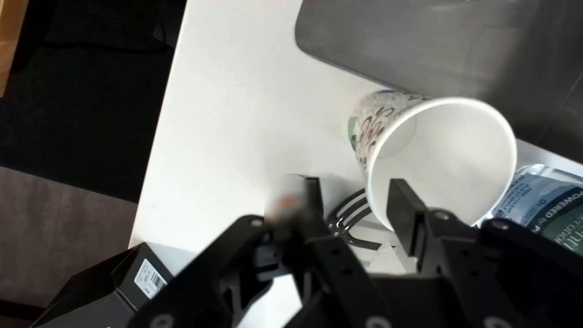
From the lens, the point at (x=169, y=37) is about 96.3 centimetres away.
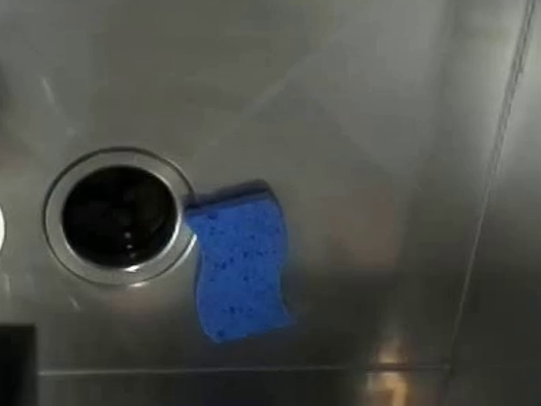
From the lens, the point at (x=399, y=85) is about 75.0 centimetres away.
